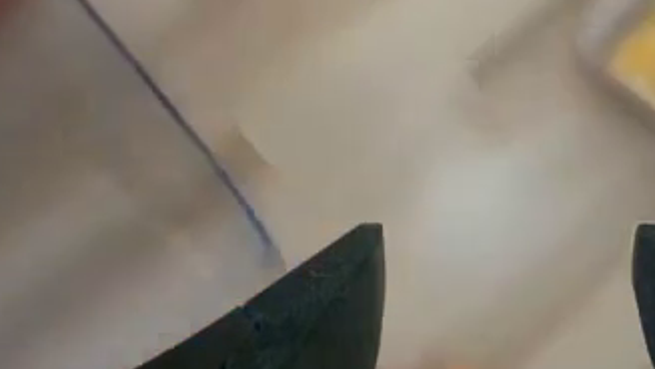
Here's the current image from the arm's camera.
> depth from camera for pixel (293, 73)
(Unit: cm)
Pixel (293, 73) sits about 29 centimeters away.
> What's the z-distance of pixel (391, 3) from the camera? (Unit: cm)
Pixel (391, 3) sits about 29 centimeters away.
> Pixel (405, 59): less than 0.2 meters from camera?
No.
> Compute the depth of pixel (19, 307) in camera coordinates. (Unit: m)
About 0.30 meters.
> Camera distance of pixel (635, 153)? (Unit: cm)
Its depth is about 30 centimeters.
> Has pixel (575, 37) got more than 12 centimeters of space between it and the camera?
Yes.
